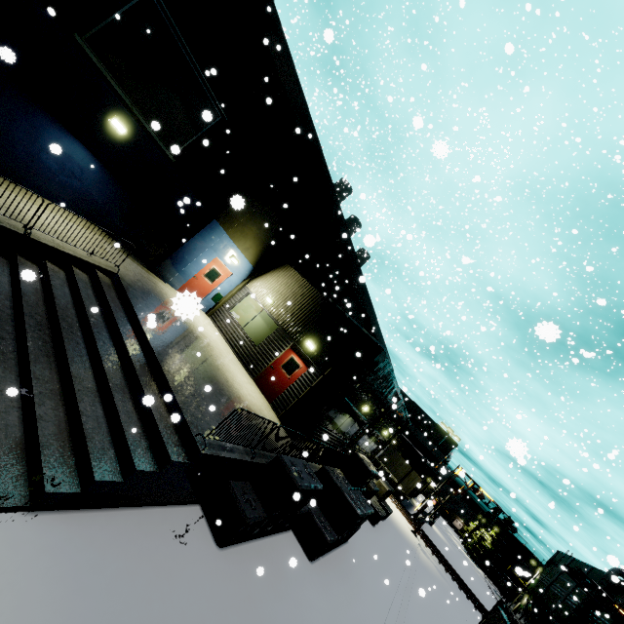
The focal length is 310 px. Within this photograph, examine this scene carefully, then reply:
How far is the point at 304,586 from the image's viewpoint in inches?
317

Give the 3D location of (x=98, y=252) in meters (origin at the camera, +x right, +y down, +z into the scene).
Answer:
(-6.65, -1.87, 9.73)

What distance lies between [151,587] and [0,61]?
1240cm

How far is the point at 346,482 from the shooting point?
12094mm

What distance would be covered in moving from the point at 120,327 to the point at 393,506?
1359 inches

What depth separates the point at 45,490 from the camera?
4.05 meters

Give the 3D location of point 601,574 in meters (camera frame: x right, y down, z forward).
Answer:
(42.88, 38.98, 46.28)

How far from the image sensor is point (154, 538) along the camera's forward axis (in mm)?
5348

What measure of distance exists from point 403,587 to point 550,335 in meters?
18.1

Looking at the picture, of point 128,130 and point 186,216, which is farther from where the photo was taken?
point 186,216

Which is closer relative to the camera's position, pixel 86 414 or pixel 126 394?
pixel 86 414

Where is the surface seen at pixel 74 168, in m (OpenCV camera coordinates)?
(-7.71, -4.67, 10.13)

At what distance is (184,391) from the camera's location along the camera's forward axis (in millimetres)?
7152

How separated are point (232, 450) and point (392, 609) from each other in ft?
34.4

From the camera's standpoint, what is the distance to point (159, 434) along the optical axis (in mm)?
5660

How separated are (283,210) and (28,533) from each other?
14349 mm

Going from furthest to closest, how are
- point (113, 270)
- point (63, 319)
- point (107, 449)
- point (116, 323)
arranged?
point (113, 270) → point (116, 323) → point (63, 319) → point (107, 449)

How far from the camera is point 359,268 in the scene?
70.6 feet

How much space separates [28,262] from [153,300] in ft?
10.8

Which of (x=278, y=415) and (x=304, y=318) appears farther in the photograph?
(x=304, y=318)

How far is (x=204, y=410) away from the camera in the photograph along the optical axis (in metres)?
7.25

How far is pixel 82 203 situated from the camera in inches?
425

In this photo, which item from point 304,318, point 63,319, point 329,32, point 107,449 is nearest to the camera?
point 329,32
